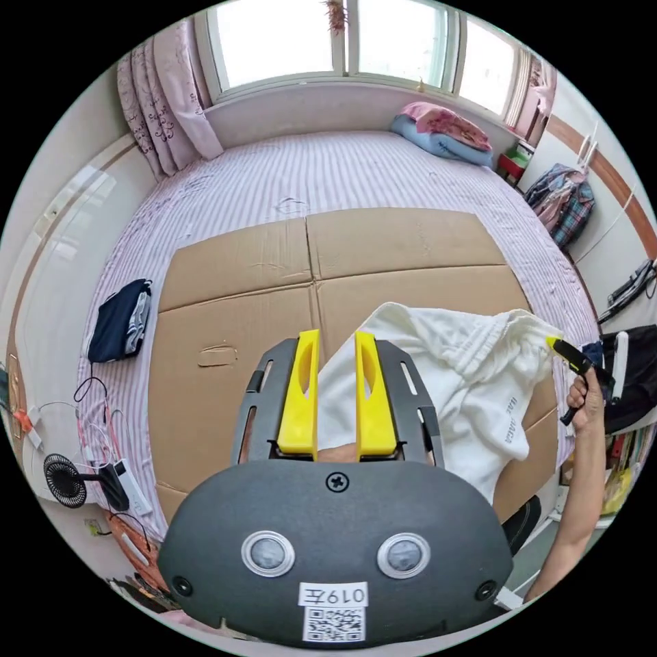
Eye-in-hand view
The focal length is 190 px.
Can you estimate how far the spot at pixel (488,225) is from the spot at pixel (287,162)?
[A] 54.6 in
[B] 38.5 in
B

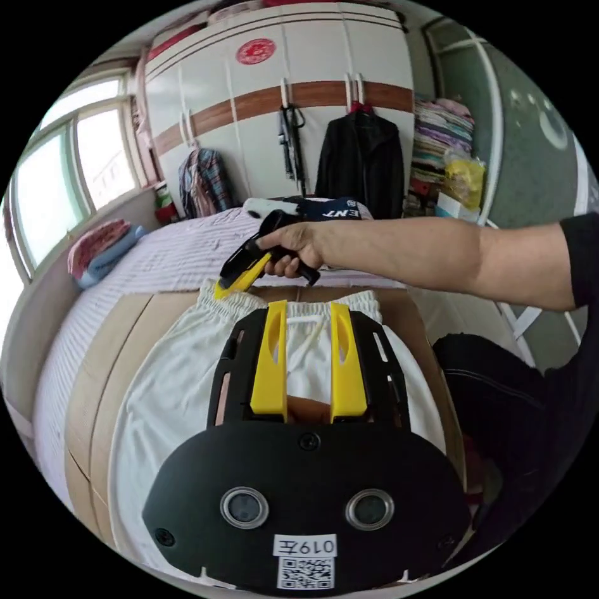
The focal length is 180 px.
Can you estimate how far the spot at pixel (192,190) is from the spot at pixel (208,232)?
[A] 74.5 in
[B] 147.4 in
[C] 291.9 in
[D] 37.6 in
D

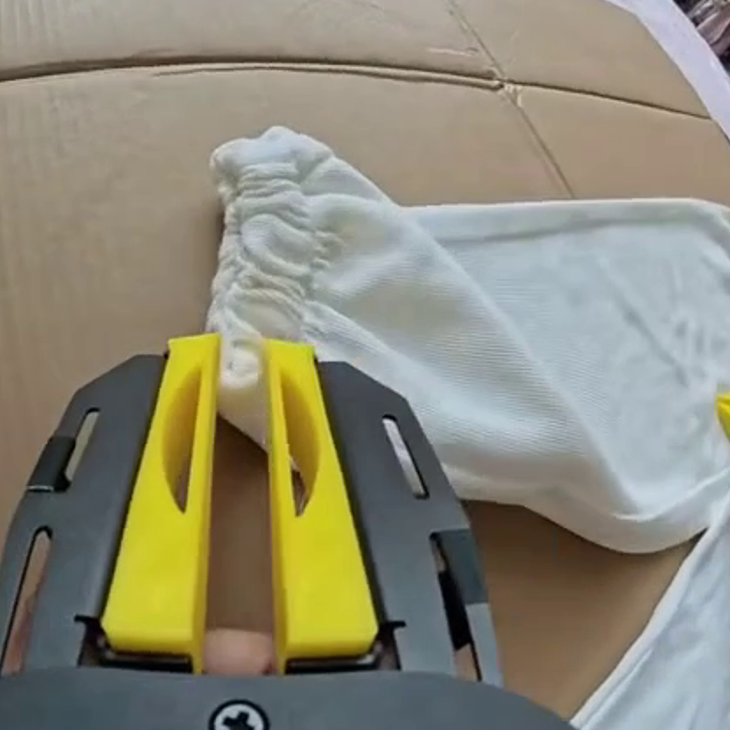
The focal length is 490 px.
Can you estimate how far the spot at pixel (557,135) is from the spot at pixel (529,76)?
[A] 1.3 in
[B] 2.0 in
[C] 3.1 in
C

